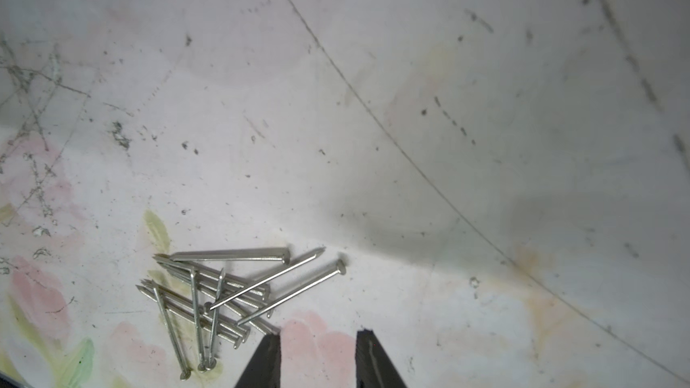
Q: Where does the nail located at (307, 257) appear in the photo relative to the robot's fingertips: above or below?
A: Above
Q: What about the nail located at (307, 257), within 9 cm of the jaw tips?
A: Yes
